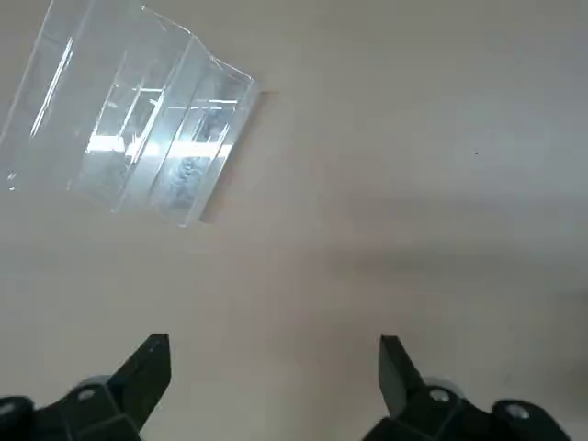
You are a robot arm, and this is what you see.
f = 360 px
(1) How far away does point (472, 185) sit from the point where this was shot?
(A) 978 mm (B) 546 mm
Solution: (B) 546 mm
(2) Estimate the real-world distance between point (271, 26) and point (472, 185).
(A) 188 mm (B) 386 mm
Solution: (B) 386 mm
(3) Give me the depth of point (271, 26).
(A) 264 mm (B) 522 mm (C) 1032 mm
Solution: (B) 522 mm
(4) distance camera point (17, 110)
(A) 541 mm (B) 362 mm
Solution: (A) 541 mm
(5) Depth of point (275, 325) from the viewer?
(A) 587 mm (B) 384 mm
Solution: (A) 587 mm
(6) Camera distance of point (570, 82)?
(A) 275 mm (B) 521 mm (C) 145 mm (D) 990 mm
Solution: (B) 521 mm
